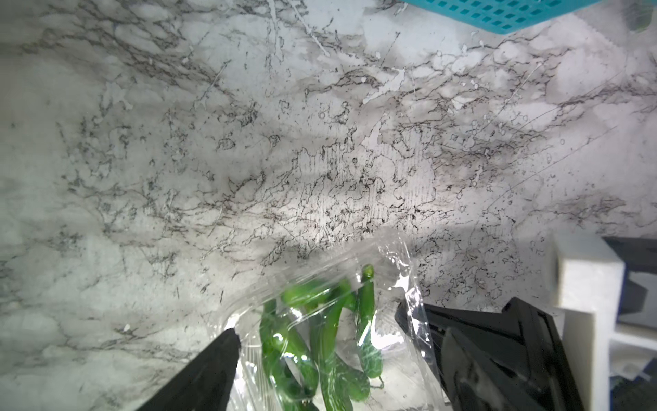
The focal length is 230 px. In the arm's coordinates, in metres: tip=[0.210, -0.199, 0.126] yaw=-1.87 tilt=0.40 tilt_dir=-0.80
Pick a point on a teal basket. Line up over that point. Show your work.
Teal basket: pixel (498, 16)
Spot straight below the gripper: (308, 252)
Gap right in the picture ≈ 0.151 m
Gap up in the picture ≈ 0.184 m
Picture right, in the arm's axes = (cos(yaw), sin(yaw)) = (cos(-1.87), sin(-1.87)) = (-0.295, -0.956)
Picture up, in the arm's axes = (-sin(yaw), cos(yaw)) = (0.956, -0.295)
Move = gap right × picture right + gap up × picture up = 0.151 × (-0.295, -0.956) + 0.184 × (0.956, -0.295) = (0.131, -0.199) m
New position = tip + move = (0.210, -0.199) + (0.131, -0.199) = (0.341, -0.398) m
Length of the move = √(0.131² + (-0.199)²) = 0.238 m
Lined up before moving (within 0.02 m)? 0.238 ≥ 0.02, so no
